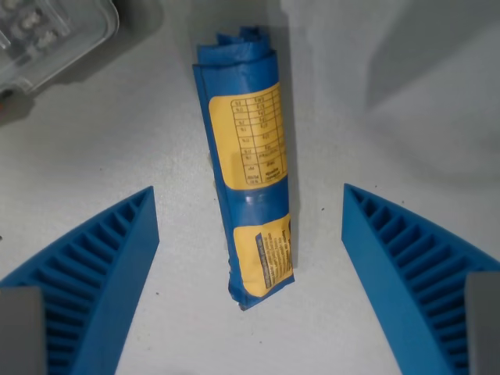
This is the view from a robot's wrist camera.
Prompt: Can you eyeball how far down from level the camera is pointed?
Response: 64°

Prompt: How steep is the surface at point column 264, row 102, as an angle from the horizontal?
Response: 23°

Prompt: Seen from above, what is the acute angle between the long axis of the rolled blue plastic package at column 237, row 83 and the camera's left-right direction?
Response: 83°

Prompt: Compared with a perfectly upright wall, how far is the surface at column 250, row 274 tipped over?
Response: 83°

